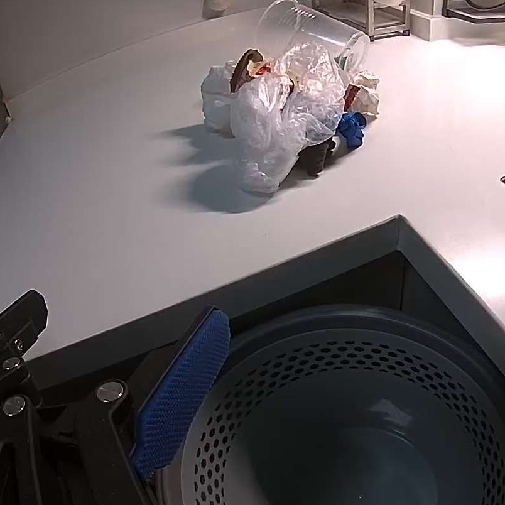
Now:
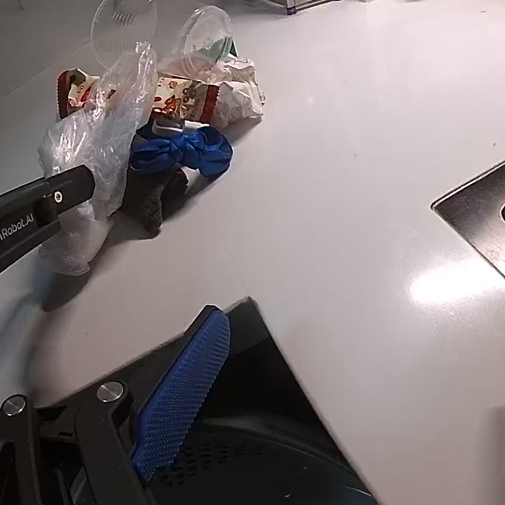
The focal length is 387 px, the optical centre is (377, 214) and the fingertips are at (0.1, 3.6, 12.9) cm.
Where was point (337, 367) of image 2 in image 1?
[464, 253]
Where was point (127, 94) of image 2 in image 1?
[307, 75]
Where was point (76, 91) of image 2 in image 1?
[253, 66]
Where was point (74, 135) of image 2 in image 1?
[271, 95]
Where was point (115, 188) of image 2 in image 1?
[304, 137]
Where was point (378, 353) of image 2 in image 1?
[486, 249]
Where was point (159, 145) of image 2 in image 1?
[339, 115]
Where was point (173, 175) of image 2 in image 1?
[330, 140]
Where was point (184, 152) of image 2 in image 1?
[348, 125]
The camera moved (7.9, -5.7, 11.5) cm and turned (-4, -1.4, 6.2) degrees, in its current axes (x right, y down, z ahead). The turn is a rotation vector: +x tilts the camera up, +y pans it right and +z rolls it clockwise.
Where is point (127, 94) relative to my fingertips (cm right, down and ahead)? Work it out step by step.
Match in image 1: (307, 75)
Lens distortion: too large to triangulate
Depth by eye ~ 17.4 cm
Right of the camera ~ -13.8 cm
Down from the camera ~ -6.6 cm
From the fingertips = (right, down, depth) - fingertips = (-13.8, -6.6, 17.4) - (0.1, 3.6, 12.9) = (-13.9, -10.2, 4.5) cm
Is that point where the fingertips would close? no
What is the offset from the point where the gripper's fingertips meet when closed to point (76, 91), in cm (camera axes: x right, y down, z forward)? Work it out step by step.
Match in image 1: (253, 66)
Lens distortion: too large to triangulate
Depth by eye ~ 18.2 cm
Right of the camera ~ -19.2 cm
Down from the camera ~ -7.8 cm
From the fingertips = (right, down, depth) - fingertips = (-19.2, -7.8, 18.2) - (0.1, 3.6, 12.9) = (-19.3, -11.4, 5.3) cm
Is that point where the fingertips would close? no
